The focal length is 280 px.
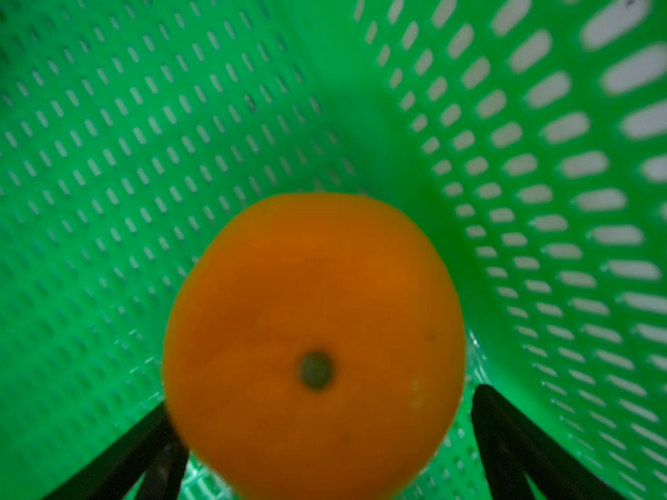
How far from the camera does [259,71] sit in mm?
96

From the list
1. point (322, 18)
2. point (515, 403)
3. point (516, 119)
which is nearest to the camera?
point (516, 119)

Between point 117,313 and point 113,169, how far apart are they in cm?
5.0

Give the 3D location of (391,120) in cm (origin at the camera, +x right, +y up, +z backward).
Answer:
(1.8, 3.8, -8.8)

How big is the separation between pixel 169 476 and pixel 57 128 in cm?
11.5

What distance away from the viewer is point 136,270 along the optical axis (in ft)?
0.34

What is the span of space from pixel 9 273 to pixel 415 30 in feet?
0.51

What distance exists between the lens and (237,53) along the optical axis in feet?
0.31

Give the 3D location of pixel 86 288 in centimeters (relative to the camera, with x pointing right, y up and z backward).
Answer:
(-9.2, -1.3, -10.3)

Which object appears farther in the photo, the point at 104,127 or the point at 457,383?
the point at 104,127

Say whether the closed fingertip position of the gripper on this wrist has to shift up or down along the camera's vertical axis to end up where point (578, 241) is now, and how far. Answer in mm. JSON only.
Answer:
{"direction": "up", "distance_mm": 51}

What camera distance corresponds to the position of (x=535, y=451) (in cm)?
6.9

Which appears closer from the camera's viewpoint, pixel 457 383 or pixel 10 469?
pixel 457 383

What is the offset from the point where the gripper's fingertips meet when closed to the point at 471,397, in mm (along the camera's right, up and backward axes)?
(55, -6, -17)

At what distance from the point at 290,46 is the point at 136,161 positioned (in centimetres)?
6.7

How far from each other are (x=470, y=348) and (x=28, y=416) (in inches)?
6.77

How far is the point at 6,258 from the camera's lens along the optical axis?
0.10 m

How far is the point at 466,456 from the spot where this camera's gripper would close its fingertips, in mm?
65

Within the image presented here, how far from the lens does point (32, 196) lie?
10.0 cm

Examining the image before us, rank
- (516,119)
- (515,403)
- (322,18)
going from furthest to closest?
(515,403), (322,18), (516,119)

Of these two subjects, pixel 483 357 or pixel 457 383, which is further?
pixel 483 357

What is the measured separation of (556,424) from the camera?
0.10 metres

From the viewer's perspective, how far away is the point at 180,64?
95 mm

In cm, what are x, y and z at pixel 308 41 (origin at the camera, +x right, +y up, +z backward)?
(-0.9, 6.6, -9.4)

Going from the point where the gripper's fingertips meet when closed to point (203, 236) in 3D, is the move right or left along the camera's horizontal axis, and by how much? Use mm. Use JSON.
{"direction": "left", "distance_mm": 48}

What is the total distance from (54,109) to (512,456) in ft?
0.59

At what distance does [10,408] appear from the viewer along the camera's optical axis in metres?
0.11
